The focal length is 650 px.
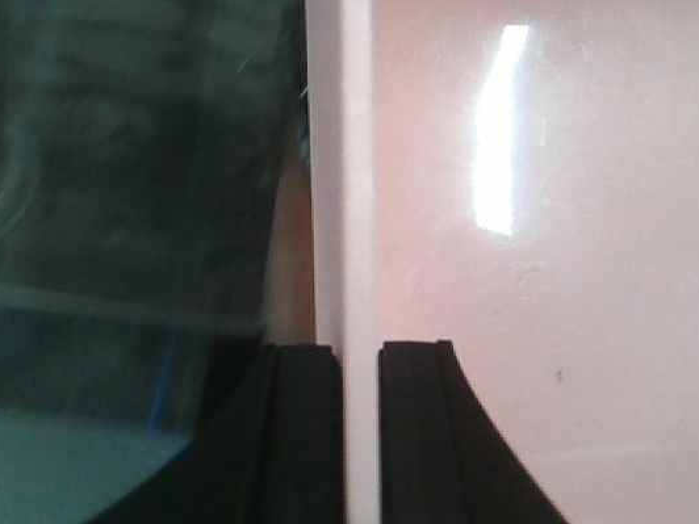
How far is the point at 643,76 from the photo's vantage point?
20.4cm

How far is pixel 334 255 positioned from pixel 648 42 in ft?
0.464

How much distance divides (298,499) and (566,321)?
0.471 feet

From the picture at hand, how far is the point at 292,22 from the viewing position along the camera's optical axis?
298 millimetres

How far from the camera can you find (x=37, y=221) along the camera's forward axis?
298 millimetres

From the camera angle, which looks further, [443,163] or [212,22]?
[212,22]

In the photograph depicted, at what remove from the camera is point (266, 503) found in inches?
3.10

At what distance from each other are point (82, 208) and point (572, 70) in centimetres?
20.9

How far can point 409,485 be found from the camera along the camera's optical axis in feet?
0.250

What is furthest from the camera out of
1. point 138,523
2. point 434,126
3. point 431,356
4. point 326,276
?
point 434,126

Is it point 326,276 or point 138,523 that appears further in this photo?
point 326,276

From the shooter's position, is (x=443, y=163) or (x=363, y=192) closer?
(x=363, y=192)

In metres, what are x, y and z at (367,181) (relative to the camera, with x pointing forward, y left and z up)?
(0.120, -0.003, 0.015)

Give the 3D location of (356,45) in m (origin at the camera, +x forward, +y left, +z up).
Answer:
(0.121, -0.001, 0.041)

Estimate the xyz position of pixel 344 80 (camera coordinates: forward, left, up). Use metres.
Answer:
(0.119, 0.001, 0.034)

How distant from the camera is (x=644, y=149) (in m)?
0.205

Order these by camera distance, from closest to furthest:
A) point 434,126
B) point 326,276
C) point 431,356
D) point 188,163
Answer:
1. point 431,356
2. point 326,276
3. point 434,126
4. point 188,163

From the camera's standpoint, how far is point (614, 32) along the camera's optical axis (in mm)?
202

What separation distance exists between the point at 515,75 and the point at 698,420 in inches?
4.87

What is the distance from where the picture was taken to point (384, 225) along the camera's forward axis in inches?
7.56

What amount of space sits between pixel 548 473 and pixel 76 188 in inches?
8.66

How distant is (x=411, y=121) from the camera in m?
0.195

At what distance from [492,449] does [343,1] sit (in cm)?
8.6
